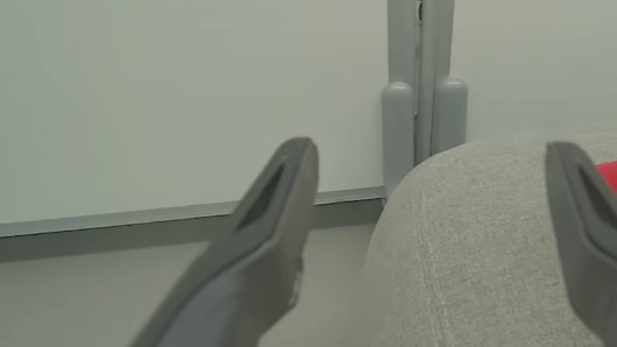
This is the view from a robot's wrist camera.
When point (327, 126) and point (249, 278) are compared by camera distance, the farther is point (327, 126).
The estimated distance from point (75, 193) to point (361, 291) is 48.0 cm.
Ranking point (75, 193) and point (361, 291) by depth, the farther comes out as point (75, 193).
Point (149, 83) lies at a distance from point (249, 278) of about 62.2 cm.
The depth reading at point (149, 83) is 67.3 cm.
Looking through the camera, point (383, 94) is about 68.1 cm away.
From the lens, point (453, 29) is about 64.2 cm away.
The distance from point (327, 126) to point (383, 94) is 8.1 cm.
